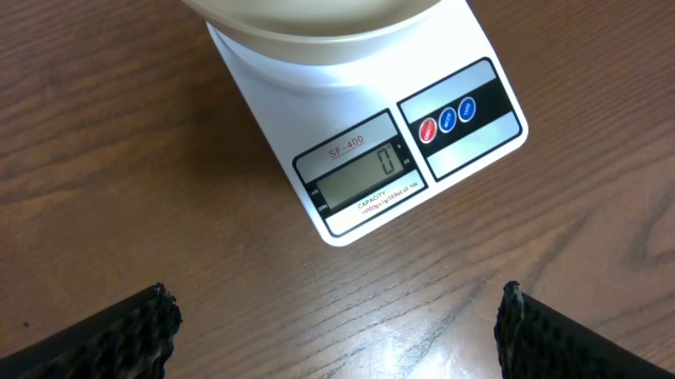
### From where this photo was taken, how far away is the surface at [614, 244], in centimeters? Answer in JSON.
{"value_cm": 23.5}

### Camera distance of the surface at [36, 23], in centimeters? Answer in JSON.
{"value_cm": 22.3}

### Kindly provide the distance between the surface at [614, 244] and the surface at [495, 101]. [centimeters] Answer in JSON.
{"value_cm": 13.2}

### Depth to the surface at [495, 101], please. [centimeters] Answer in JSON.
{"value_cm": 21.8}

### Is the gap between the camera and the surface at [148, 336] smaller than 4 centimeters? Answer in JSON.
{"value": false}

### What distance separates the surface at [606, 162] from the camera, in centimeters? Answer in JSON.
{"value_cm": 23.9}

